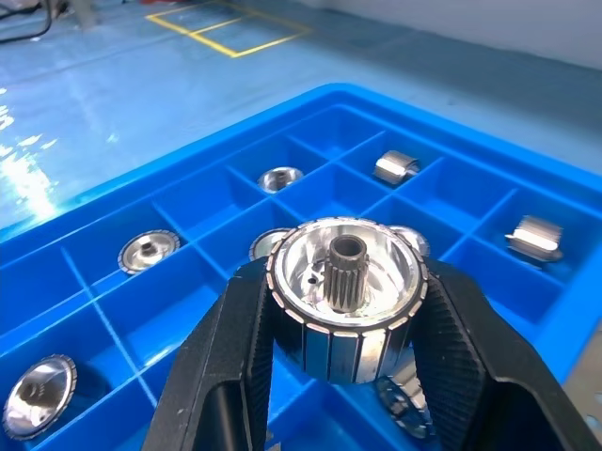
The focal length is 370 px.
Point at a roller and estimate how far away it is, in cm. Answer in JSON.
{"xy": [347, 299], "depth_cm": 7.9}
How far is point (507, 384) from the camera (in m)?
0.058
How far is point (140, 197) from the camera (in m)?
0.216
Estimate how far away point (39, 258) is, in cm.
19.0
